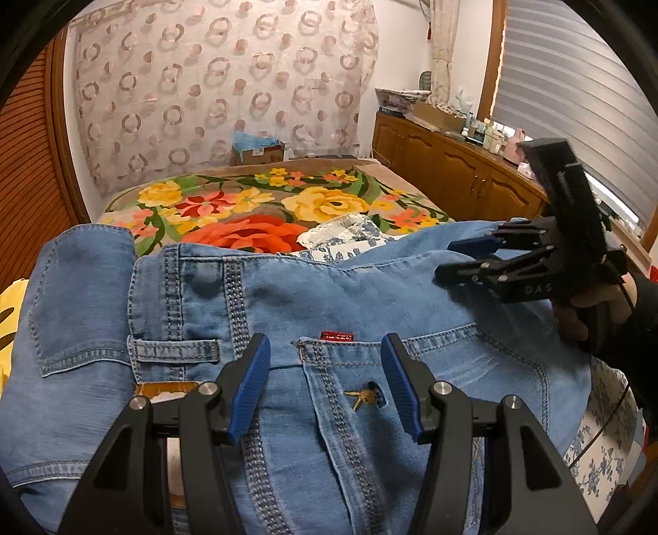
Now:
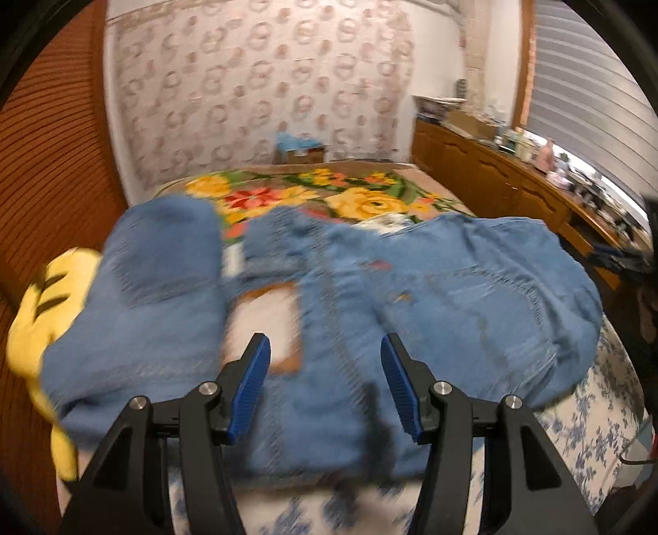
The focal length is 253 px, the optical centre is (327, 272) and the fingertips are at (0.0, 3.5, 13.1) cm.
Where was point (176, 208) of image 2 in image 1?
[84, 245]
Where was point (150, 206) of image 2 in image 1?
[64, 240]
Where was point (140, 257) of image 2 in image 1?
[49, 312]
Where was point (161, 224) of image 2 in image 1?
[69, 267]
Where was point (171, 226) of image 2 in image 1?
[79, 270]
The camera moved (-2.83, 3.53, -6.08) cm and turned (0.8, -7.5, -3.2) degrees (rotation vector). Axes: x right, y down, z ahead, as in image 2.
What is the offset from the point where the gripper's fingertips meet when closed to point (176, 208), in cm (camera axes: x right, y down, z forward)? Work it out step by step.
In image 1: (84, 245)
Lens distortion: too large to triangulate
Estimated depth ≈ 23.0 cm
Right of the camera ≈ -16.1 cm
Down from the camera ≈ -6.9 cm
Offset = (right, down, depth) - fingertips = (-16.1, -6.9, 23.0) - (0.0, 3.5, 13.1) = (-16.1, -10.4, 9.9) cm
Between the fingers? no
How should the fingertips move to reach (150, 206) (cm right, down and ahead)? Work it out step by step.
In image 1: (64, 240)
Lens distortion: large, but it mostly cancels out here
Corrected for the turn = (64, 240) rotated by (-0.8, 7.5, 3.2) degrees = (127, 235)
Disparity in y = 235 - 206 = 29 px
Pixels from centre = 235 - 272 = -37 px
Depth = (focal length · move down - pixels from centre · move ahead) / disparity = (253 · 3.53 - (-37) · (-6.08)) / 29 = (893.09 - 224.96) / 29 = 668.13 / 29 = 23.0 cm
Right of the camera ≈ -20.2 cm
Down from the camera ≈ -7.6 cm
Offset = (right, down, depth) - fingertips = (-20.2, -7.6, 23.0) - (0.0, 3.5, 13.1) = (-20.2, -11.1, 9.9) cm
Between the fingers? no
